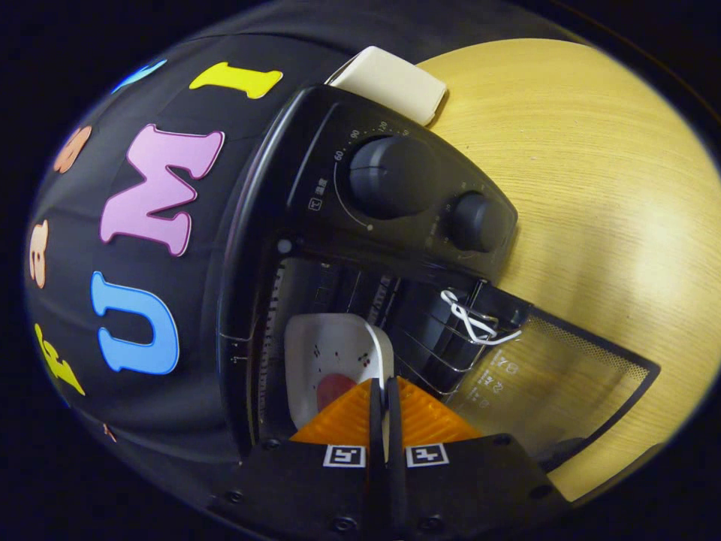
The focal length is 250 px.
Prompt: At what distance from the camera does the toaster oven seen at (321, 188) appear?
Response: That's 8.1 centimetres.

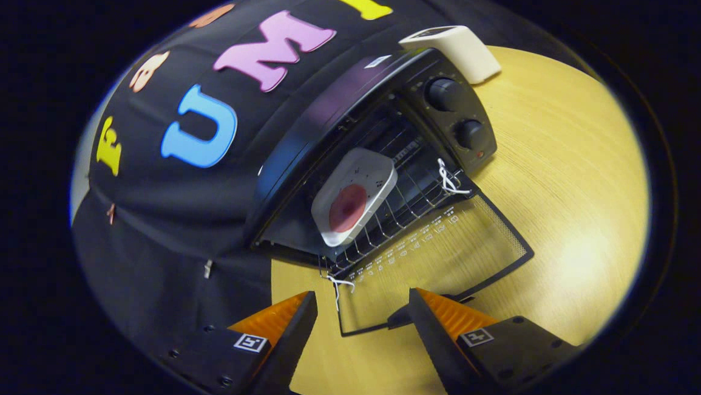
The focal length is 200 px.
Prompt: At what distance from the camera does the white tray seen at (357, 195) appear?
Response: That's 25.4 centimetres.

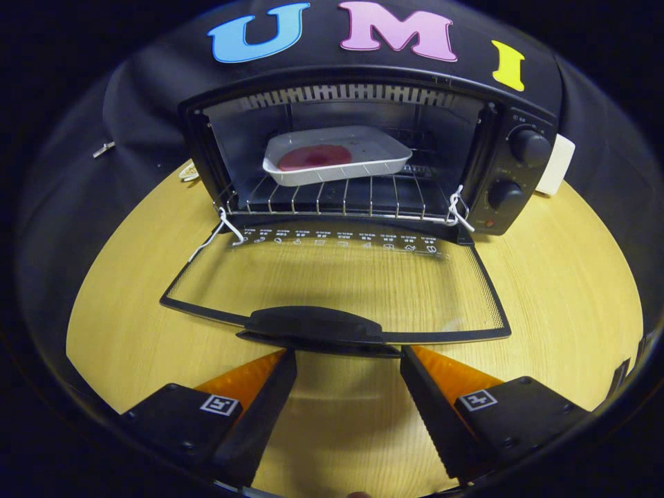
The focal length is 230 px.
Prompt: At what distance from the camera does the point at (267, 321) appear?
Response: That's 15.8 centimetres.

